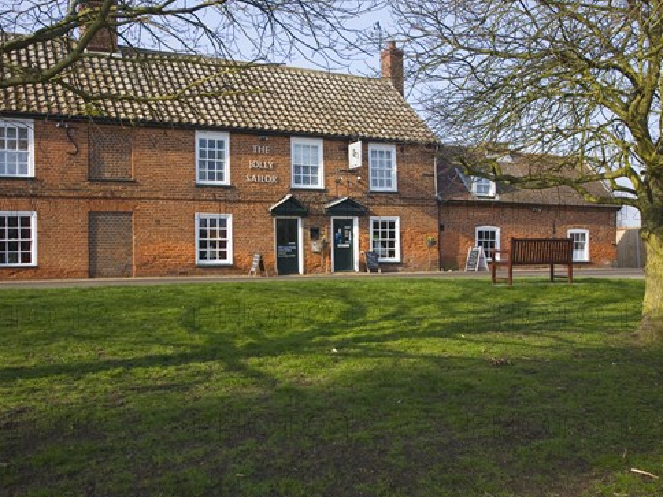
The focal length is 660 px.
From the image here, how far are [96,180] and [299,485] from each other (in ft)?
59.2

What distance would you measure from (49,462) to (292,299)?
24.1 feet

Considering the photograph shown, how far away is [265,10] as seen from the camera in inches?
260

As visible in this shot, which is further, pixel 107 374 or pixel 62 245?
pixel 62 245

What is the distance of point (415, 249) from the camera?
25522 millimetres

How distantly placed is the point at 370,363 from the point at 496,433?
243 centimetres

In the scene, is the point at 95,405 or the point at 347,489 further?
the point at 95,405

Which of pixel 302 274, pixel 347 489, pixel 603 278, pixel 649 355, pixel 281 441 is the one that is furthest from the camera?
pixel 302 274

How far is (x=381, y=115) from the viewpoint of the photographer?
26.0 meters

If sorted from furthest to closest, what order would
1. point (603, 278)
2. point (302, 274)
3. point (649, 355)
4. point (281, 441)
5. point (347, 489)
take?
point (302, 274)
point (603, 278)
point (649, 355)
point (281, 441)
point (347, 489)

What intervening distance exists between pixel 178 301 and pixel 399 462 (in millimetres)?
7059

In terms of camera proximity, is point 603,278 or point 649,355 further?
point 603,278

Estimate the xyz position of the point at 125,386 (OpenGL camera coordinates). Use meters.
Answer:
(-2.04, -1.37, -6.51)

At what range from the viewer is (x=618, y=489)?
4.36 metres

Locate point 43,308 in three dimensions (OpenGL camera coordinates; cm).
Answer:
(-440, -92, -1002)

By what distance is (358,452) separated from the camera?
4.84 meters

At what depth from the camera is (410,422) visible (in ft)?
18.2

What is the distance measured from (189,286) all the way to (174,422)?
752 cm

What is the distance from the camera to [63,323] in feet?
29.9

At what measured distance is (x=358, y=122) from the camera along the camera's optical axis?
82.0 feet

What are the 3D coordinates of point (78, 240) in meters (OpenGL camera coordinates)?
(-7.77, 0.25, -20.20)

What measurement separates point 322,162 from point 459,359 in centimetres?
1686

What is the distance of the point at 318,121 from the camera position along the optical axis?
2423 cm
